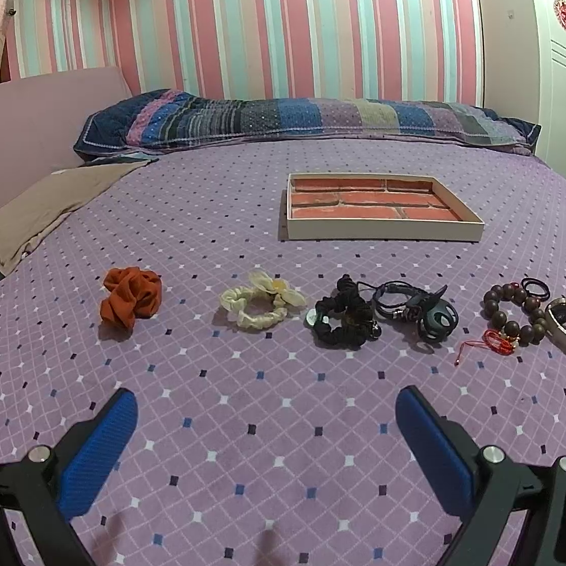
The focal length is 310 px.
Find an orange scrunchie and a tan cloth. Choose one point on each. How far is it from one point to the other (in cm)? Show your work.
Orange scrunchie: at (130, 298), depth ≈ 30.3 cm
Tan cloth: at (30, 222), depth ≈ 63.2 cm
Difference in the image plane ≈ 51.0 cm
Depth difference = 63.2 - 30.3 = 32.9 cm
Straight-line distance = sqrt(difference in the image plane^2 + depth difference^2) = sqrt(51.0^2 + 32.9^2) = 60.7 cm
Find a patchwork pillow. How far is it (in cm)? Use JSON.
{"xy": [305, 120], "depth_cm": 110.5}
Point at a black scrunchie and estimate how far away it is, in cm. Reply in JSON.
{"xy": [340, 321], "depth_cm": 31.9}
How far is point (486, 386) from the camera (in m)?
0.229
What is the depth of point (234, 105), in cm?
132.6
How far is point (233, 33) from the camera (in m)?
1.341
